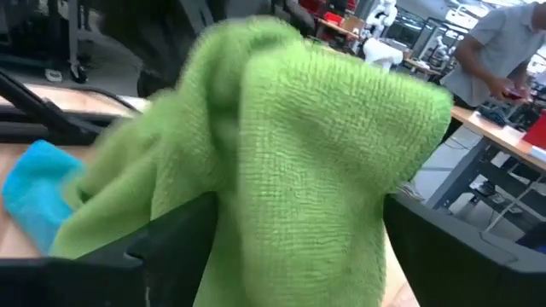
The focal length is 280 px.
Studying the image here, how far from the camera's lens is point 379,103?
87 mm

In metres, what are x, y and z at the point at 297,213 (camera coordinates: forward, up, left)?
(0.087, -0.019, -0.007)

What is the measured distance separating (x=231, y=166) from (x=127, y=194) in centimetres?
5.1

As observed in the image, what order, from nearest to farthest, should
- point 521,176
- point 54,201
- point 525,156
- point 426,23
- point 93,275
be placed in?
point 93,275 < point 54,201 < point 525,156 < point 521,176 < point 426,23

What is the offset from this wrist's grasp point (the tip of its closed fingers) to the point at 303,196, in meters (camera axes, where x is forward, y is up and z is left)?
(-0.021, 0.005, 0.001)

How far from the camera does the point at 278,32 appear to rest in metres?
0.09

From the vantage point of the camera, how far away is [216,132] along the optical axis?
0.316ft

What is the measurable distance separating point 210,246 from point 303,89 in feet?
0.21

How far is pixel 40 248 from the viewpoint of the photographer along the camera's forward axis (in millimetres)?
268

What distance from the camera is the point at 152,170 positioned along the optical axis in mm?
109

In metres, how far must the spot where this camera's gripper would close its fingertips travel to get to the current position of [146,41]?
0.11

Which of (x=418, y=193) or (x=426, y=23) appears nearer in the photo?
(x=418, y=193)

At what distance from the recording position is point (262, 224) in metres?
0.09

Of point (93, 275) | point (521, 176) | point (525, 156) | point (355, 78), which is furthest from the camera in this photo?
point (521, 176)

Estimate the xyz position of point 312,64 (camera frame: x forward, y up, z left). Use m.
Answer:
(0.085, 0.028, -0.012)

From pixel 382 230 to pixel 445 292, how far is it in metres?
0.03

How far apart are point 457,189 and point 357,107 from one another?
7.879 ft

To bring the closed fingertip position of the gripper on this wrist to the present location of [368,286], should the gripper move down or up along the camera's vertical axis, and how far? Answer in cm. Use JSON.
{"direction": "down", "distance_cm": 2.9}

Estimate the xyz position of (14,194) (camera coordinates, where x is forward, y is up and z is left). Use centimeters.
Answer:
(29.2, -4.3, 27.6)

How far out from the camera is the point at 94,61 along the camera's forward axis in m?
2.09

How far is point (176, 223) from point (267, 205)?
2.7cm

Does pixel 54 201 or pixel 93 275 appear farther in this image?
pixel 54 201

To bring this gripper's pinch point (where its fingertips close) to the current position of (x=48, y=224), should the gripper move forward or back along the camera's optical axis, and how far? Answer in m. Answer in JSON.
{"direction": "forward", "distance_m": 0.157}

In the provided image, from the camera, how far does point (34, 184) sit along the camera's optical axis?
305mm

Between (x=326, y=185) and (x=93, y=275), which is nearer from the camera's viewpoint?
(x=93, y=275)

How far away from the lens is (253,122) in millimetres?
85

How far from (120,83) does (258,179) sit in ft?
7.45
